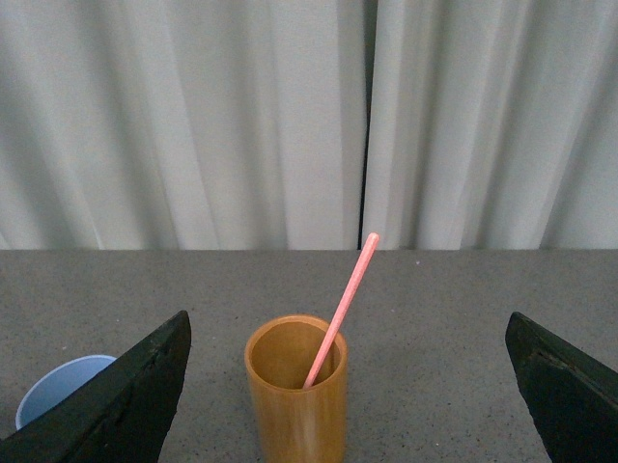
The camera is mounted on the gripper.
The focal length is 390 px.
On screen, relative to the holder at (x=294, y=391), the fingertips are higher.
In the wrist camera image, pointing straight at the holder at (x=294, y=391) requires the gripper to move down.
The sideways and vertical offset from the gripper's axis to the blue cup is 8.8 in left and 8.0 in down.
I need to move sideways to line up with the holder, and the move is 0.7 in left.
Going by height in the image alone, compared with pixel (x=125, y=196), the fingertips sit lower.
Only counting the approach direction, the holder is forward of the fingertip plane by 4.2 in.
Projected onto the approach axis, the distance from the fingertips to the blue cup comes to 5.5 in.
